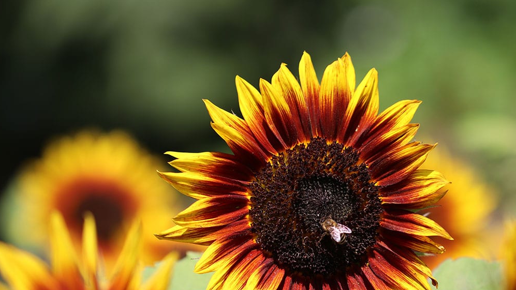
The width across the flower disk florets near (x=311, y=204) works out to 5.4 centimeters.
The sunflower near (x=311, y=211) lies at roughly 46.8 centimeters from the camera.
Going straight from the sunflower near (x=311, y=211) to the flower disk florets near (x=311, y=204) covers 0.3 centimeters.
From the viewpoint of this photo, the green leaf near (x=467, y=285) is 46.1 centimeters away.
